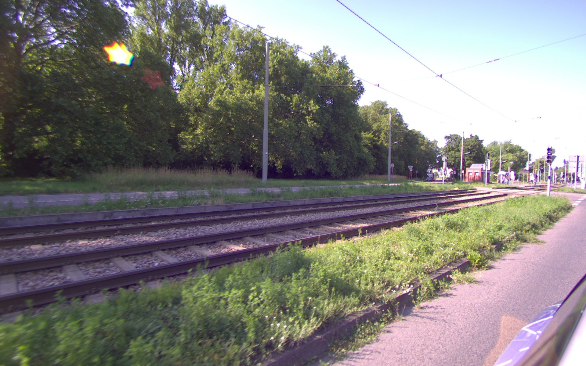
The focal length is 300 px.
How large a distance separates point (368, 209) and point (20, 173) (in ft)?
99.6

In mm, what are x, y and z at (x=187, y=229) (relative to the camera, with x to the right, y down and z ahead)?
(-2418, 1147, 7205)

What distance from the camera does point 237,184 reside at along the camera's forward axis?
19.4m

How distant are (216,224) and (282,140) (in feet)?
98.8

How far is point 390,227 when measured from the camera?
8.26 metres

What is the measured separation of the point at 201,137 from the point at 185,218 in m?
31.2

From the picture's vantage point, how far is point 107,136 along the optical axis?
21.3 meters

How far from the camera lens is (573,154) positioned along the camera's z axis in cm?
3920

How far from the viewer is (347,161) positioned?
50.1m

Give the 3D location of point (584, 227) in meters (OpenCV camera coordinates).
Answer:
(9.59, 1.50, 9.85)

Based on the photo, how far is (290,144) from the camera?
3763 centimetres

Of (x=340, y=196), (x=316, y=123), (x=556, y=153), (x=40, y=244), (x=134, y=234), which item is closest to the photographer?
(x=40, y=244)

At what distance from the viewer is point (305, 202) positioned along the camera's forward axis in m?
13.8

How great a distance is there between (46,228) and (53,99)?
1663 cm

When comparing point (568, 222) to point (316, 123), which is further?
point (316, 123)

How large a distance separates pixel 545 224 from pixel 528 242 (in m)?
3.96

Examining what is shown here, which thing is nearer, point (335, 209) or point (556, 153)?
point (335, 209)

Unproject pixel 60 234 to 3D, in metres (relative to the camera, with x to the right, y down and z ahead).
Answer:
(-4.28, 0.99, 5.67)

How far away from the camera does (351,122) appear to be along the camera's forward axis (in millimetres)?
48035

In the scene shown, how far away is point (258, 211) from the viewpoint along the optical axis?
10.7 metres

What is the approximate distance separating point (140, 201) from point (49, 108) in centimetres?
1597

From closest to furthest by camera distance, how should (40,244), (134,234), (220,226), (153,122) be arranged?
(40,244)
(134,234)
(220,226)
(153,122)

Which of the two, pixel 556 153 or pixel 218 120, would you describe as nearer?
pixel 556 153
